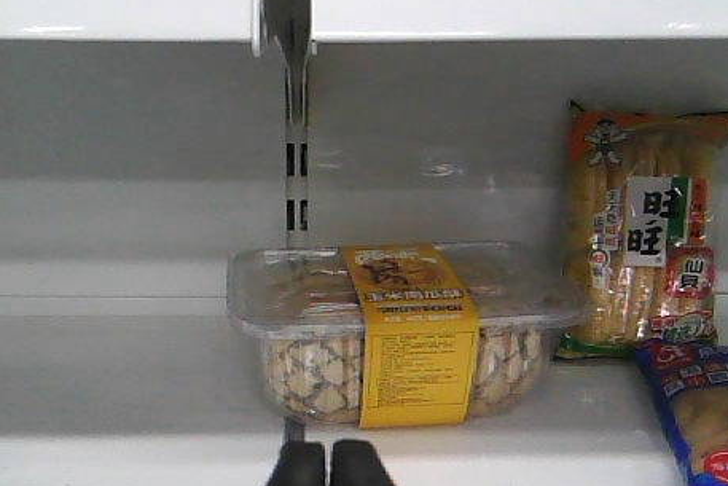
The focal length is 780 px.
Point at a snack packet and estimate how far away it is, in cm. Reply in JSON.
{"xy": [642, 168], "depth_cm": 61.5}
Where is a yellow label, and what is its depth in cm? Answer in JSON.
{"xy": [419, 311], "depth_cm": 49.9}
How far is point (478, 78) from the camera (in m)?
0.647
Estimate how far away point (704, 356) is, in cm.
57.0
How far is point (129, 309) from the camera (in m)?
0.722
